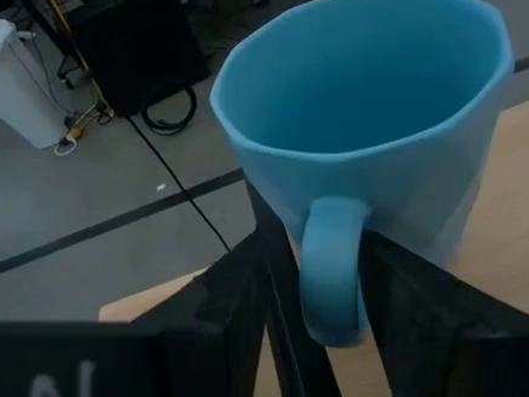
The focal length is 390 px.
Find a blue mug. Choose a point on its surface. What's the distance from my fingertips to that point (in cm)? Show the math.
Where the fingertips would meet: pixel (320, 252), depth: about 11.0 cm
Blue mug: pixel (366, 119), depth: about 17.2 cm
Ahead = object depth - fingertip depth = 17.2 - 11.0 = 6.2 cm
Right of the fingertips: about 2.6 cm
Down from the fingertips: about -4.8 cm
Distance = sqrt(ahead^2 + right^2 + down^2) = sqrt(6.2^2 + 2.6^2 + (-4.8)^2) = 8.3 cm
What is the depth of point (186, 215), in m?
1.631
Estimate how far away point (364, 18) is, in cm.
14.8
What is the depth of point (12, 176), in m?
2.245
